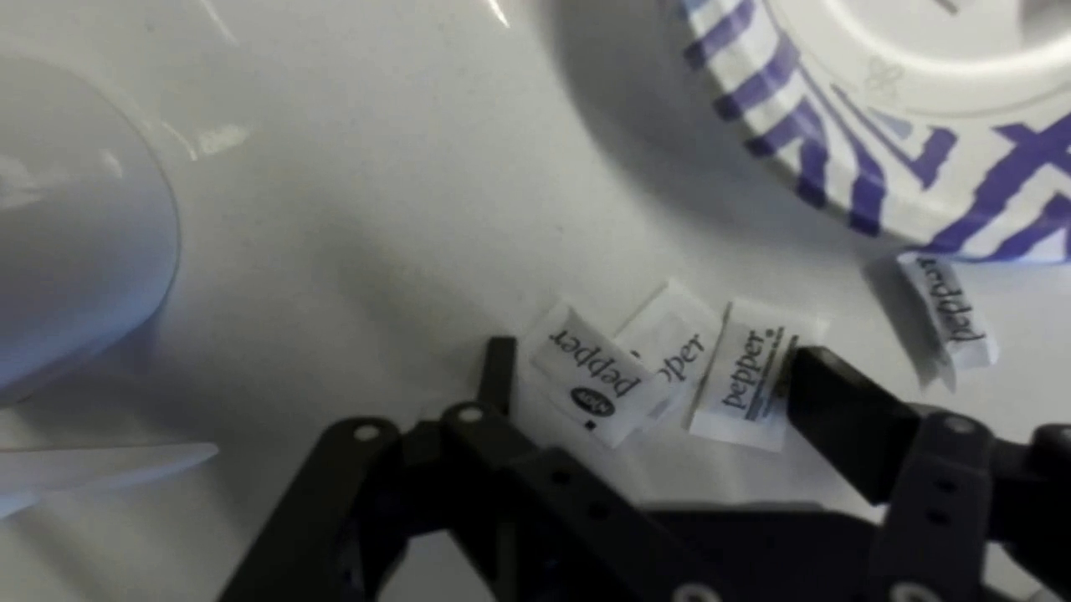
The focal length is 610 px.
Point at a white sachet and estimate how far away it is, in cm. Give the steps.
Position in the image: (741, 416)
Endpoints: (734, 442), (781, 308)
Span in pixels = sqrt((781 - 734)^2 + (442 - 308)^2) = 142 px
Actual span: about 3.9 cm
Depth = focal length * actual span / span in pixels = 610 * 3.9 / 142 = 16.8 cm
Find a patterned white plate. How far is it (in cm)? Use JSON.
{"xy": [898, 99], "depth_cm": 13.4}
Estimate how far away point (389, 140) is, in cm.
14.5
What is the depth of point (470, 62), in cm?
13.9
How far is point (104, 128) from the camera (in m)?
0.137
